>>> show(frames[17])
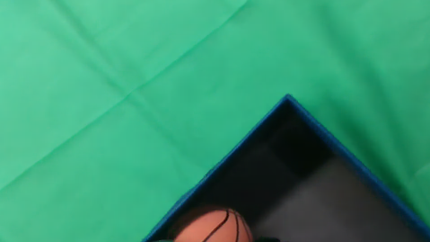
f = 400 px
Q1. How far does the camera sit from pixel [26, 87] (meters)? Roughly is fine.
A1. 0.35

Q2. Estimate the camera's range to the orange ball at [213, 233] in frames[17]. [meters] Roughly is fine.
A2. 0.25

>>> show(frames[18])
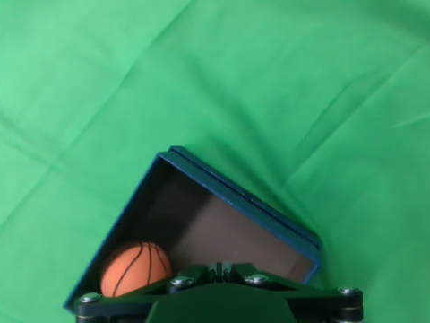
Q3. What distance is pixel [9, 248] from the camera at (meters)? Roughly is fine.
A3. 0.42

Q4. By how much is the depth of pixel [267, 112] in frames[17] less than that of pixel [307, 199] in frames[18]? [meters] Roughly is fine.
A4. 0.06

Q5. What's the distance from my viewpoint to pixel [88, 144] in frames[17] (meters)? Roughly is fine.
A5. 0.34

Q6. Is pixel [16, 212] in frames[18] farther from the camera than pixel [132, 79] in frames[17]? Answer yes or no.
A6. Yes

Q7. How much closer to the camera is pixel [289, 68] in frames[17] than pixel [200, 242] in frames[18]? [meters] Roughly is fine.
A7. 0.06

